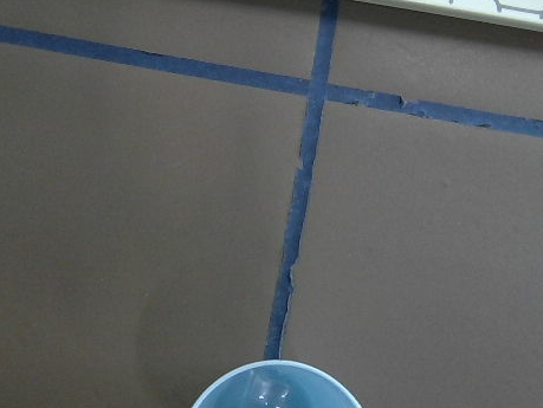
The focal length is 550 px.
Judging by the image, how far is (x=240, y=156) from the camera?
0.31 metres

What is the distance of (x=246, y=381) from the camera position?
0.26m

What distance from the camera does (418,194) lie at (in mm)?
312

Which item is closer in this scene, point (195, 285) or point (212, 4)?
point (195, 285)

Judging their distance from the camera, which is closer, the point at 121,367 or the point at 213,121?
the point at 121,367

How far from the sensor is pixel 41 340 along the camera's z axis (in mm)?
285

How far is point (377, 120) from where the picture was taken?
318 mm

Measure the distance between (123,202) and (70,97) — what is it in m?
0.07

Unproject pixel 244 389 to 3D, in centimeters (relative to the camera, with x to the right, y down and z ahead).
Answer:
(-1.3, 9.2, 26.7)

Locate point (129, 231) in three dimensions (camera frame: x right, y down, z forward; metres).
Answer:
(-0.078, 0.015, 0.298)

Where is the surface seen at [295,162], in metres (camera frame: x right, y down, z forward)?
(0.013, -0.023, 0.311)

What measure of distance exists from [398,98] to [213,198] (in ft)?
0.39

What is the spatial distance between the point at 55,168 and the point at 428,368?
0.759 ft

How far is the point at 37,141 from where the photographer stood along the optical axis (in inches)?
11.96

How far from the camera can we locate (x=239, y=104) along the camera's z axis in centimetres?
31.5

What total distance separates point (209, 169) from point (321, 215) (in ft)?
0.22

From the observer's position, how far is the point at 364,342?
0.29 meters

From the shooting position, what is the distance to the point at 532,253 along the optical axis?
0.31 meters

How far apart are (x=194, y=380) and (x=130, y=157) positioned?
0.13 meters

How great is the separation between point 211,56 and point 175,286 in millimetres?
133
